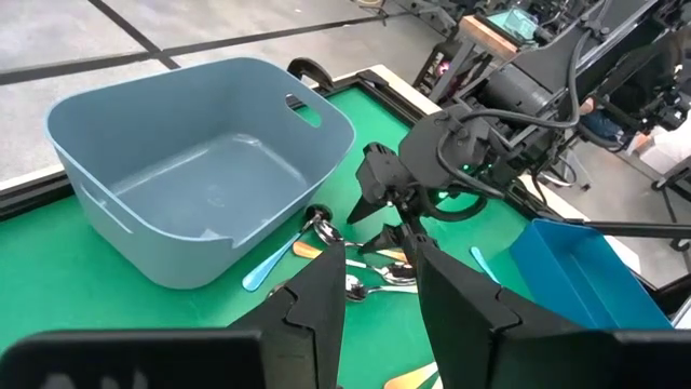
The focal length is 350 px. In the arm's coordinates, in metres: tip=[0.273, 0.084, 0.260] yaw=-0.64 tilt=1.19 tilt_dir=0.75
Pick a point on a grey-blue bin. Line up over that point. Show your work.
Grey-blue bin: pixel (195, 160)
Where the gripper would land: below the picture
Error right in the picture ≈ -0.111 m
Error up in the picture ≈ 0.280 m
Picture right, in the arm's axes = (cos(yaw), sin(yaw)) = (cos(-0.64), sin(-0.64)) = (0.802, -0.597)
Picture up, in the arm's axes = (-sin(yaw), cos(yaw)) = (0.597, 0.802)
Move = error right * picture right + error up * picture up = -0.111 * (0.802, -0.597) + 0.280 * (0.597, 0.802) = (0.078, 0.291) m
Target = tip + move = (0.273, 0.084) + (0.078, 0.291) = (0.351, 0.375) m
Length of the move = sqrt(0.078^2 + 0.291^2) = 0.301 m
Lined up already (within 0.02 m)? 0.301 >= 0.02, so no
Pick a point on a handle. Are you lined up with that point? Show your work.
Handle: pixel (255, 277)
Where the gripper would land: below the picture
Error right in the picture ≈ -0.008 m
Error up in the picture ≈ 0.141 m
Picture right, in the arm's axes = (cos(yaw), sin(yaw)) = (cos(-0.64), sin(-0.64)) = (0.802, -0.597)
Picture up, in the arm's axes = (-sin(yaw), cos(yaw)) = (0.597, 0.802)
Move = error right * picture right + error up * picture up = -0.008 * (0.802, -0.597) + 0.141 * (0.597, 0.802) = (0.078, 0.118) m
Target = tip + move = (0.273, 0.084) + (0.078, 0.118) = (0.351, 0.202) m
Length of the move = sqrt(0.078^2 + 0.118^2) = 0.141 m
Lined up (within 0.02 m)? 0.141 >= 0.02, so no
